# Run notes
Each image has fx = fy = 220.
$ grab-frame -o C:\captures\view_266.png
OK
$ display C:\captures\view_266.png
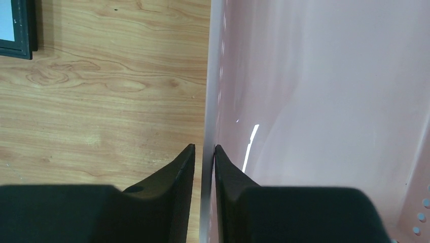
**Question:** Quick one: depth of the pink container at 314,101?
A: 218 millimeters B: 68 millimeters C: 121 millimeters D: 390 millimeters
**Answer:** A

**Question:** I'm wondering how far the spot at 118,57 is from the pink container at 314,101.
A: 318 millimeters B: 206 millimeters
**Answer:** B

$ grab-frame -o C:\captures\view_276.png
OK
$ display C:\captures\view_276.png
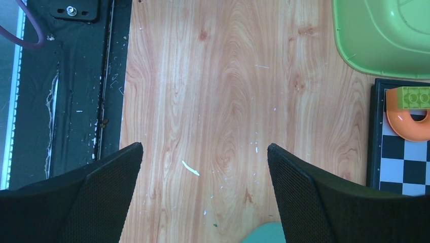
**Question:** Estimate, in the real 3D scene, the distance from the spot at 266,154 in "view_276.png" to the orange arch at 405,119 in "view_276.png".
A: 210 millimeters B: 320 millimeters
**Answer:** A

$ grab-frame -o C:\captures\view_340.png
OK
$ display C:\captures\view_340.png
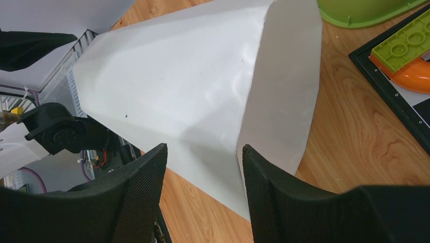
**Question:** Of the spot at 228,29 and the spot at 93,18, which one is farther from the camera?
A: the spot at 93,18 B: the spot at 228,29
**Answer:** A

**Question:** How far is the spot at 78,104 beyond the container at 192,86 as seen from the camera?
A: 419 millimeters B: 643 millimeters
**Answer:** A

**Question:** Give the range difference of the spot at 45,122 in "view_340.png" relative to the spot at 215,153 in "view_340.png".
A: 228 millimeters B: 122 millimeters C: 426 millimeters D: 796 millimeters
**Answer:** A

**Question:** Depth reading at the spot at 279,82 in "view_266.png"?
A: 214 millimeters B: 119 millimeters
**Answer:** A

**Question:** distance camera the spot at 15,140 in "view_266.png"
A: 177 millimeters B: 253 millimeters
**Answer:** B

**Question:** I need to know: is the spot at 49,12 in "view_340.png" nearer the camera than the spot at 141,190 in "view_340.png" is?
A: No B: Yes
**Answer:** A

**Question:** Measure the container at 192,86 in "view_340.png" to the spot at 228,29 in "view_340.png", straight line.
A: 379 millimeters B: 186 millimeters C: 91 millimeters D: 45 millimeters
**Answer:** D

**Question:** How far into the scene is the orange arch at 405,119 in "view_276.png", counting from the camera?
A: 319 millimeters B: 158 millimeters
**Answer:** A

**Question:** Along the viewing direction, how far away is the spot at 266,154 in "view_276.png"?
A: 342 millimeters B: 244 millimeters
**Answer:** A

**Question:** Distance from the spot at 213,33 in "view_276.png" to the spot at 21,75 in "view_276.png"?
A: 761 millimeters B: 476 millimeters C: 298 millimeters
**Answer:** C

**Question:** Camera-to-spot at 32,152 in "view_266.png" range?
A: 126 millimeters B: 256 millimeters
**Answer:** B

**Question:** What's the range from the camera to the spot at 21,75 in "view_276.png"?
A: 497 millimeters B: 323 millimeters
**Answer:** B

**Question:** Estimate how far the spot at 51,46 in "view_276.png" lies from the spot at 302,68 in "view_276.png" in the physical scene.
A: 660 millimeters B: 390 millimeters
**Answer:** B

